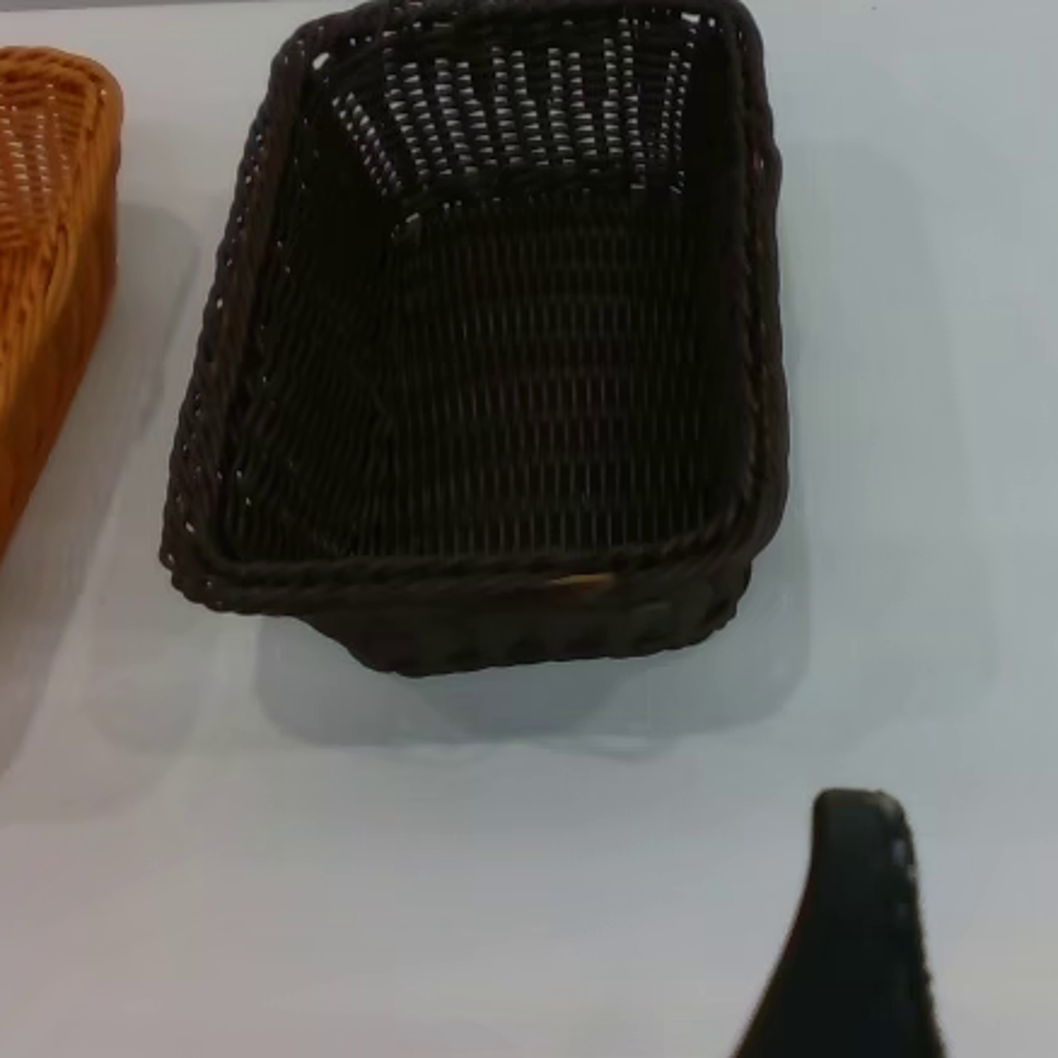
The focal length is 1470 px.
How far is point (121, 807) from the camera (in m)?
0.492
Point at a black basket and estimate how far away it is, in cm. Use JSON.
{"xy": [503, 310], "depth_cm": 59.0}
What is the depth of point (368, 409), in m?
0.559
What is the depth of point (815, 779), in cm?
48.7
